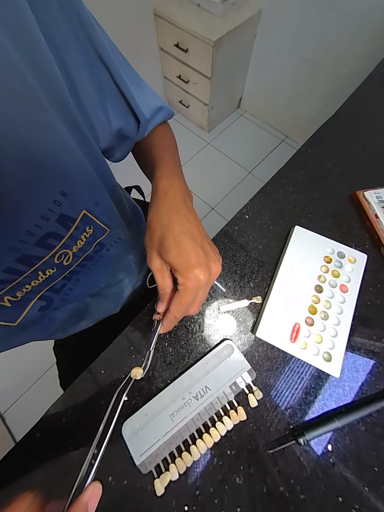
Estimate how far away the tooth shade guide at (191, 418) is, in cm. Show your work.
Edge pixels: (136, 465), (249, 363)
Physical size ≈ 16.4 cm
Size in pixels = √((249 - 136)² + (465 - 363)²) = 152 px
Focal length ≈ 160 px
Distance = focal length × physical size / size in pixels = 160 × 16.4 / 152 = 17.3 cm
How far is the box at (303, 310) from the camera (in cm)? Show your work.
Edge pixels: (338, 242), (294, 356)
Physical size ≈ 15.2 cm
Size in pixels = √((338 - 294)² + (356 - 242)²) = 122 px
Distance = focal length × physical size / size in pixels = 160 × 15.2 / 122 = 19.9 cm
